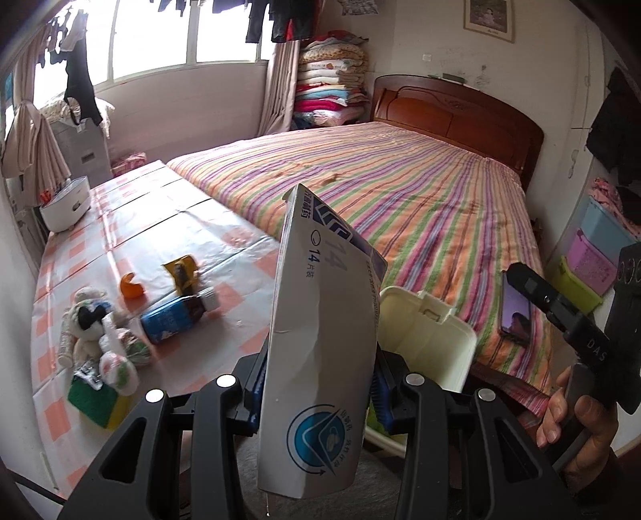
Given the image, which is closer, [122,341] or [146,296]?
[122,341]

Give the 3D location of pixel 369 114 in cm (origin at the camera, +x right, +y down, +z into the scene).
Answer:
(51.3, -167.4, 219.6)

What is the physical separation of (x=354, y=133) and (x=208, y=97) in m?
1.502

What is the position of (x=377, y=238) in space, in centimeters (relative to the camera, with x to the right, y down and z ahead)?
(11.3, -6.6, 47.5)

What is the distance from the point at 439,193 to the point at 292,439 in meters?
0.817

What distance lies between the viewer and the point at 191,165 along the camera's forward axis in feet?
2.603

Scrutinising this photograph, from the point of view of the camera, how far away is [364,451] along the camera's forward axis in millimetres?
204

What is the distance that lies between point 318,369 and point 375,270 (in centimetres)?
6.4

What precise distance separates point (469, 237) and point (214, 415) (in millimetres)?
598

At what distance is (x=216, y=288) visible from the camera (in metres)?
0.349

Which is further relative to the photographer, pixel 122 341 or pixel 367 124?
pixel 367 124

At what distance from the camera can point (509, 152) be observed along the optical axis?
1.442 metres

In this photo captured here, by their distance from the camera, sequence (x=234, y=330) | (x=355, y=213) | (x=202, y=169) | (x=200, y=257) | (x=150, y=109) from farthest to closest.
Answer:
(x=150, y=109)
(x=202, y=169)
(x=355, y=213)
(x=200, y=257)
(x=234, y=330)

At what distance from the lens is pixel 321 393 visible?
7.1 centimetres

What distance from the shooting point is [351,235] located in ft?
0.368

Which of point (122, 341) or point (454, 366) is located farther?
point (454, 366)

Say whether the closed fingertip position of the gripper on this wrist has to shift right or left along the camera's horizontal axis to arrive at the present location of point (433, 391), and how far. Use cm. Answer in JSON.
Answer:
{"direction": "right", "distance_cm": 3.8}

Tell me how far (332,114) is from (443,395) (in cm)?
248.4

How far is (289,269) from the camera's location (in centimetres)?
8.8

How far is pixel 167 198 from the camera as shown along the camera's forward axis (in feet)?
1.887

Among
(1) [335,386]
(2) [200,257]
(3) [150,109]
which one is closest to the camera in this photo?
(1) [335,386]

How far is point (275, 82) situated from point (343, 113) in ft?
2.660

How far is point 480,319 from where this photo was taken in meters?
0.353

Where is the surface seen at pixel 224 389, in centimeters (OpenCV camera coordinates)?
(-3.2, 3.9, 7.1)

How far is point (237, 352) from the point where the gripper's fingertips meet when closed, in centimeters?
18.4

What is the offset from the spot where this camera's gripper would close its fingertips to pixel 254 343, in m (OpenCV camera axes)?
(-0.081, 0.053, 0.155)

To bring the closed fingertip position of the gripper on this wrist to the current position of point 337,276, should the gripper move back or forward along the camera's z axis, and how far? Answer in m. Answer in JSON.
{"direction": "back", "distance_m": 0.034}
